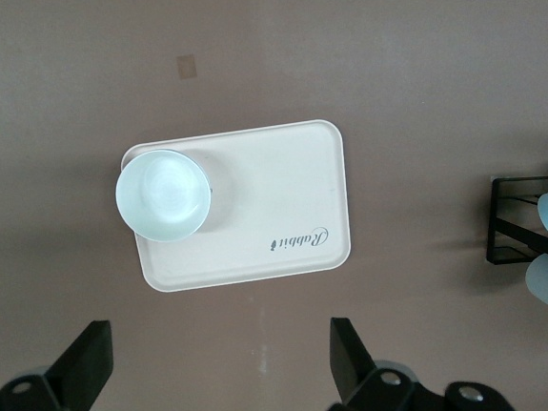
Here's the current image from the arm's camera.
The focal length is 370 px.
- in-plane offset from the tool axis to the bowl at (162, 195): left 10.5 cm; up 1.9 cm
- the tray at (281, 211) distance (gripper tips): 37.7 cm
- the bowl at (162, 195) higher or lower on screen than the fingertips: higher
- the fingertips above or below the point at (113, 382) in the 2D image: above
